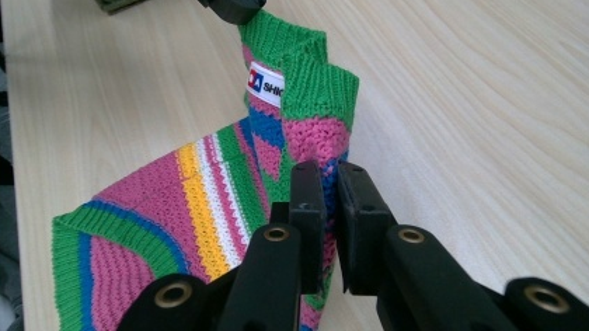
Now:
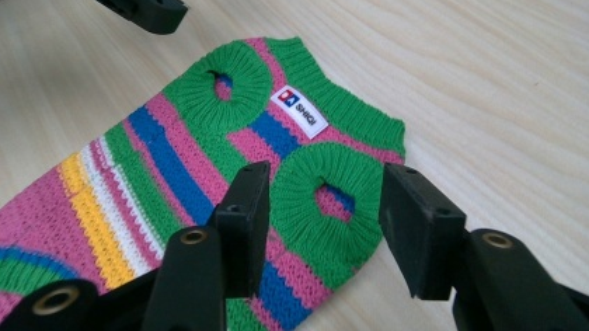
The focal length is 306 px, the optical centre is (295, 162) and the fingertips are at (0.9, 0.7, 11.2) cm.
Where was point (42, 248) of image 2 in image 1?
[155, 218]
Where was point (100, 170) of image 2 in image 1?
[210, 163]
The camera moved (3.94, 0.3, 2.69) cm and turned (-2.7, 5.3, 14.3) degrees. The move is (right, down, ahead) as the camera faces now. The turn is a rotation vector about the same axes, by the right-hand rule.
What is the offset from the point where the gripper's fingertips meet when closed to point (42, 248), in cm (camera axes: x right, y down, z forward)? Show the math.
In image 1: (155, 218)
Lens distortion: small
With the camera's turn undone = (155, 218) rotated by (2.7, -5.3, -14.3) degrees = (139, 243)
Disparity in x = 139 - 42 = 97 px
Pixels from centre = 139 - 295 = -156 px
Depth = (focal length * move right - pixels from centre * move ahead) / disparity = (306 * 3.94 - (-156) * 2.69) / 97 = (1205.64 - (-419.64)) / 97 = 1625.28 / 97 = 16.8 cm
Right of the camera = (x - centre x) * depth / focal length = (42 - 295) * 16.8 / 306 = -13.9 cm
Down from the camera = (y - centre y) * depth / focal length = (248 - 162) * 16.8 / 306 = 4.7 cm
From the fingertips = (right, down, depth) - fingertips = (-13.9, 4.7, 16.8) - (0.9, 0.7, 11.2) = (-14.8, 4.0, 5.6) cm
Between the fingers? no
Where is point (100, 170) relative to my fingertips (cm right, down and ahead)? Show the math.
In image 1: (210, 163)
Lens distortion: small
With the camera's turn undone = (210, 163) rotated by (2.7, -5.3, -14.3) degrees = (180, 174)
Disparity in x = 180 - 100 = 80 px
Pixels from centre = 180 - 295 = -115 px
Depth = (focal length * move right - pixels from centre * move ahead) / disparity = (306 * 3.94 - (-115) * 2.69) / 80 = (1205.64 - (-309.35)) / 80 = 1514.99 / 80 = 18.9 cm
Right of the camera = (x - centre x) * depth / focal length = (100 - 295) * 18.9 / 306 = -12.0 cm
Down from the camera = (y - centre y) * depth / focal length = (170 - 162) * 18.9 / 306 = 0.5 cm
From the fingertips = (right, down, depth) - fingertips = (-12.0, 0.5, 18.9) - (0.9, 0.7, 11.2) = (-12.9, -0.2, 7.7) cm
Between the fingers? no
